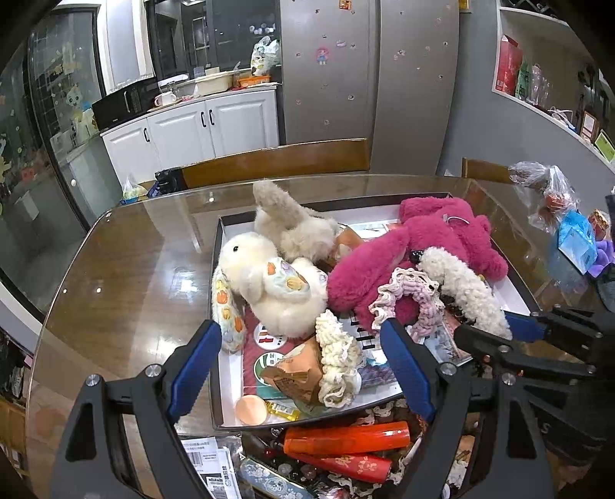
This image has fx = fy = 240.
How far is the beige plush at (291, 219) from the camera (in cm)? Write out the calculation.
Real span ≈ 4.2 cm
Endpoints: (275, 245), (300, 205)
Apparent span = √((300 − 275)² + (245 − 205)²) = 47 px
Distance = focal length × real span / apparent span = 240 × 4.2 / 47 = 21.4 cm
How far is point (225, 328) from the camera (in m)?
0.164
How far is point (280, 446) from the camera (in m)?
0.127
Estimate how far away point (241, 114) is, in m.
1.260
